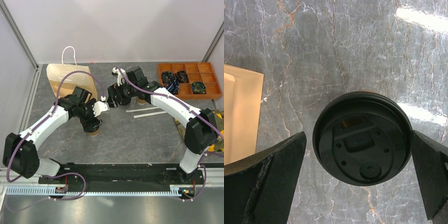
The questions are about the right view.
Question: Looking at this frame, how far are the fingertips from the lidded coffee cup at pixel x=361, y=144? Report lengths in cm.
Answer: 0.9 cm

